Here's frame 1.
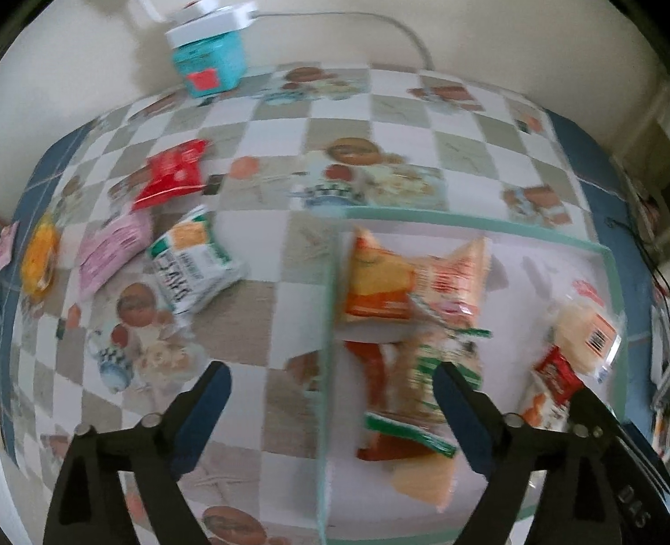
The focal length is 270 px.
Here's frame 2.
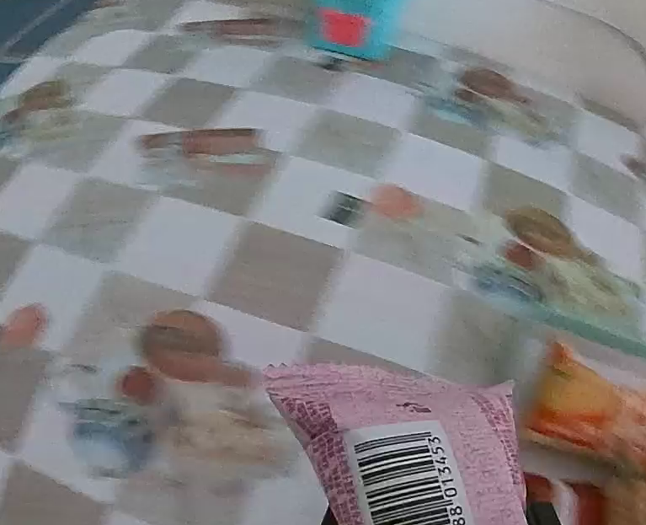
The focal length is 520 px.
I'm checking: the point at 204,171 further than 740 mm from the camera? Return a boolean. False
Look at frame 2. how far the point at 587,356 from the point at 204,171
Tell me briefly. The Euclidean distance from the point at 587,356 to the point at 204,171 measures 271 mm.
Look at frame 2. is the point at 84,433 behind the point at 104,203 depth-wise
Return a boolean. False
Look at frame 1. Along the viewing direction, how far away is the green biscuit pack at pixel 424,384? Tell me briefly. The distance between the lens and the green biscuit pack at pixel 424,384 is 118 mm.
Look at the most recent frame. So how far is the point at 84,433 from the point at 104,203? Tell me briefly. The point at 104,203 lies at a distance from the point at 84,433 of about 154 mm.
